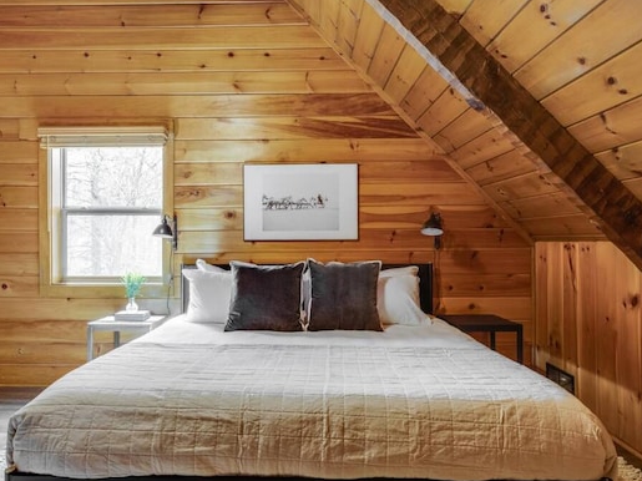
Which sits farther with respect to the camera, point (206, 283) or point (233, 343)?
point (206, 283)

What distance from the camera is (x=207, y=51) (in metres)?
3.62

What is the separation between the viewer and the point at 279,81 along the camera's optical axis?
11.9ft

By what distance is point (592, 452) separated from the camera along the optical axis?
159 centimetres

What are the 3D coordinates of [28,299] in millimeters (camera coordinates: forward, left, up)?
(3577, 2142, -433)

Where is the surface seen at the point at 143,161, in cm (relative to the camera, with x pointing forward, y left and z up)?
(370, 132, 59)

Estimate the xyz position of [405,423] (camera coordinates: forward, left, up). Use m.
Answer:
(1.60, -0.27, -0.58)

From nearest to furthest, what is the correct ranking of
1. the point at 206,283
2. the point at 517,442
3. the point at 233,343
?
the point at 517,442
the point at 233,343
the point at 206,283

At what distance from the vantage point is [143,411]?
1610 mm

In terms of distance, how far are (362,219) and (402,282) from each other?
66 cm

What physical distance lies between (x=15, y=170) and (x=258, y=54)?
196cm

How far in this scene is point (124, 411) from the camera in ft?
5.28

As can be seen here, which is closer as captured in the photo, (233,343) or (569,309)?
(233,343)

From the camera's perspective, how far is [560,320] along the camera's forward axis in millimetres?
3419

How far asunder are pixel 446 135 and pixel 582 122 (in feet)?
3.95

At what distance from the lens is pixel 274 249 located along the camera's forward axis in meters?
3.64

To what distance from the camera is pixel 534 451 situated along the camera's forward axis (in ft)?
5.19

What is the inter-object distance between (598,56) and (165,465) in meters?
2.00

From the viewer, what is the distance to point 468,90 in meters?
2.20

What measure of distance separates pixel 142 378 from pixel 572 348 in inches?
106

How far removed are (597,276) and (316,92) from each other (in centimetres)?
216

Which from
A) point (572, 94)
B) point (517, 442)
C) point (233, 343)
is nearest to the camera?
point (517, 442)

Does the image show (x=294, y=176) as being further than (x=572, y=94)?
Yes
